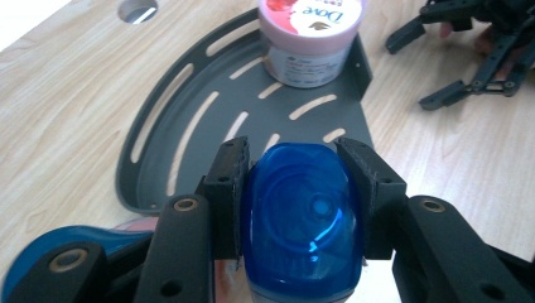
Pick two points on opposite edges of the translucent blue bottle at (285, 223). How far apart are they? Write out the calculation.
True size ≈ 3.5 cm
Edge pixels: (241, 223), (358, 223)
Size in the image = 358 − 241 = 117 px
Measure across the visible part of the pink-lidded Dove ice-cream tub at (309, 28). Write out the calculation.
True size ≈ 7.9 cm
Edge pixels: (265, 44), (351, 44)
Size in the image = 351 − 265 = 86 px
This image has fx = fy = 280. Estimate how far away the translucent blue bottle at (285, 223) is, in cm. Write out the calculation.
Distance = focal length × true size / size in the image = 280 × 3.5 / 117 = 8.4 cm
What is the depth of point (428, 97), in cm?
26.7
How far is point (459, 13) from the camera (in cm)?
26.1
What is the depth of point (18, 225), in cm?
23.5
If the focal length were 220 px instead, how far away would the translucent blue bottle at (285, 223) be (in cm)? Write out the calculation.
Distance = focal length × true size / size in the image = 220 × 3.5 / 117 = 6.6 cm
